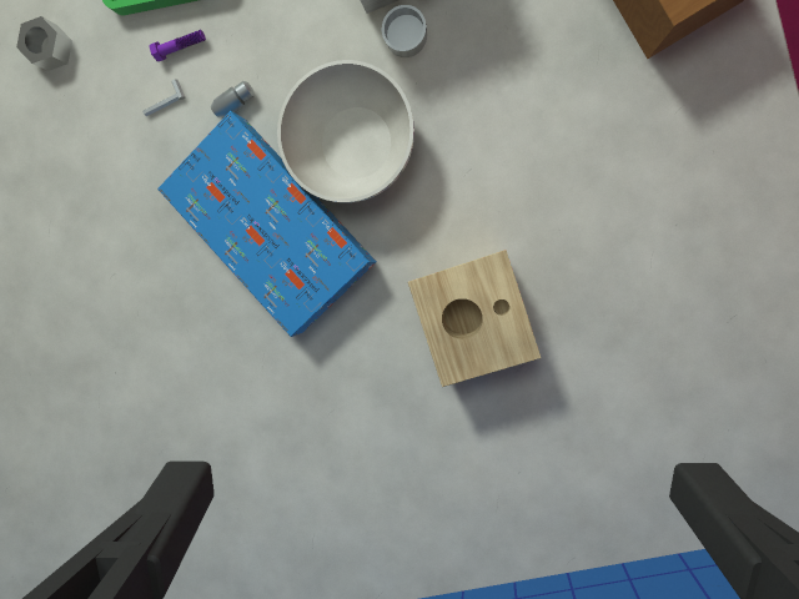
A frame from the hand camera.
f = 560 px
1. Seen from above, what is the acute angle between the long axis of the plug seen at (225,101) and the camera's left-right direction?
About 31 degrees
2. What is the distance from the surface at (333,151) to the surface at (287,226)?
About 3.3 inches
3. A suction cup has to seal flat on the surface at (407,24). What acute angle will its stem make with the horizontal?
About 90 degrees
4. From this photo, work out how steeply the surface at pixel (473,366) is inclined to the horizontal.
About 0 degrees
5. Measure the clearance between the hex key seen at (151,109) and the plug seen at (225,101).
About 1.3 inches
